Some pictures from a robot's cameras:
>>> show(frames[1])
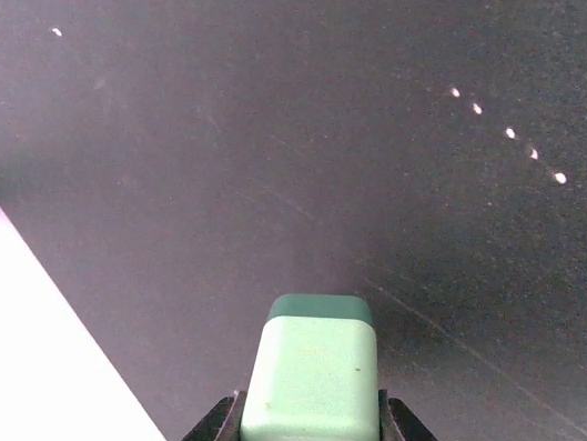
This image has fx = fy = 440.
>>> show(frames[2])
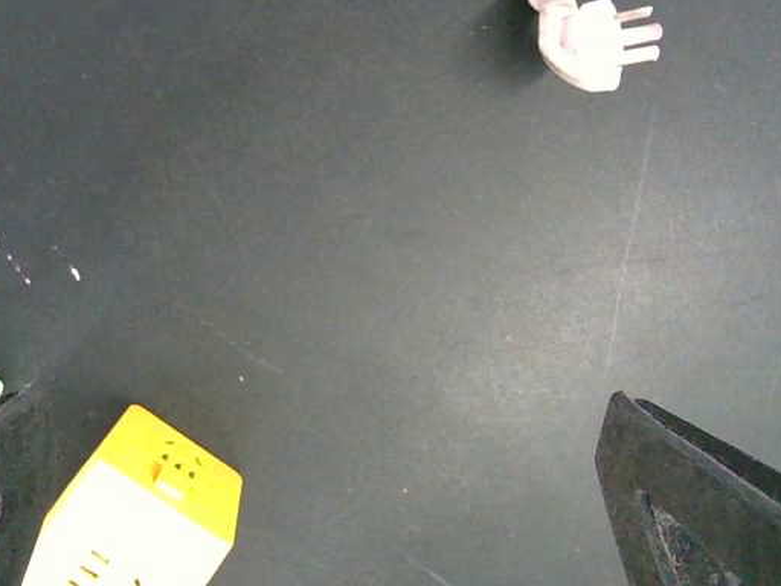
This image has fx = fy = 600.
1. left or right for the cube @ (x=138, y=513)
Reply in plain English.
Left, judging by the image.
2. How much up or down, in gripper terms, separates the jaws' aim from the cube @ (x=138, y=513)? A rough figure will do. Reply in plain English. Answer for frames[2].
Target offset 105 mm down.
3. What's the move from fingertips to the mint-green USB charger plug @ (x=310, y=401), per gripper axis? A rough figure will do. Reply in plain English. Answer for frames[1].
About 0 mm left, 14 mm up and 9 mm back.
